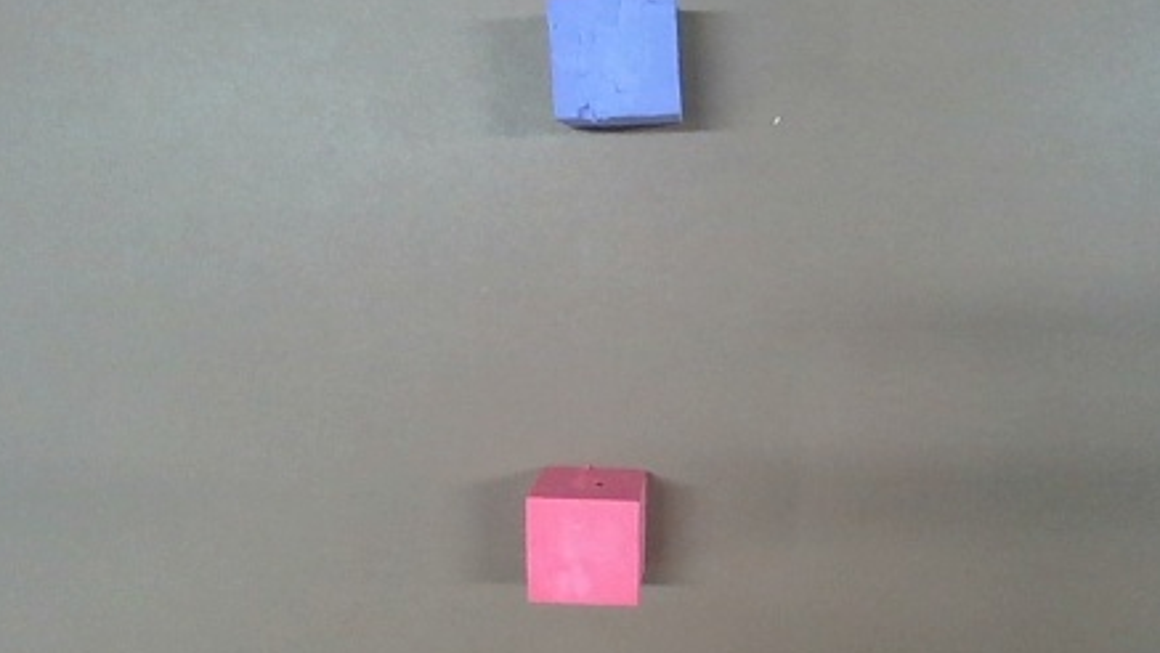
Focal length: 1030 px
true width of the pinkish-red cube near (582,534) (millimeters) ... 65
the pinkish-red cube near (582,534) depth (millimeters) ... 544
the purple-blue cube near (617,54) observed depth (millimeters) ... 489
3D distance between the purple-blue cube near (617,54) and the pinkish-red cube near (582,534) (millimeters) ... 242
